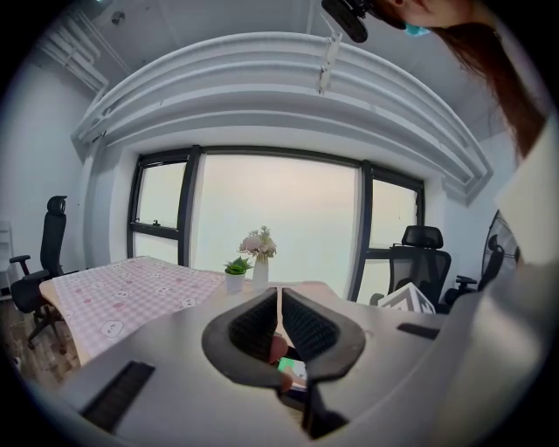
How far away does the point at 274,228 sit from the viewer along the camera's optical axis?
1.172m

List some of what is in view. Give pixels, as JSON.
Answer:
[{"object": "package", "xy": [293, 371]}]

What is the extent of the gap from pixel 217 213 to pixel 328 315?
1.289 meters

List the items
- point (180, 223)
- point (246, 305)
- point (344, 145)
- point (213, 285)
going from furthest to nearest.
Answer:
1. point (180, 223)
2. point (344, 145)
3. point (213, 285)
4. point (246, 305)

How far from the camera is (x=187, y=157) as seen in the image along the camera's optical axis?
1.120 m

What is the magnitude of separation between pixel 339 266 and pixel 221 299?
1.069m

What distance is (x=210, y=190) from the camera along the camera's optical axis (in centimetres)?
118.6

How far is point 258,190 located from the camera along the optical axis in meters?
1.173

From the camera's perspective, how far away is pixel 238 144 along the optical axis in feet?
3.633

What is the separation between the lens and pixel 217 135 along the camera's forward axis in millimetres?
951

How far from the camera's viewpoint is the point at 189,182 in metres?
1.093

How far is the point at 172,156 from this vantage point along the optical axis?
1.125 metres

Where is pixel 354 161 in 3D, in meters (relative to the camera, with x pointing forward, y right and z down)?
(1.121, 0.733, -0.607)

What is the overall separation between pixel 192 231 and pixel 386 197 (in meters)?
2.016

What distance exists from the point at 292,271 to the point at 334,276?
0.426 m

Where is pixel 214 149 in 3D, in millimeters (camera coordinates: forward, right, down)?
(1124, -635, -720)

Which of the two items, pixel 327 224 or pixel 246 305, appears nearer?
pixel 246 305
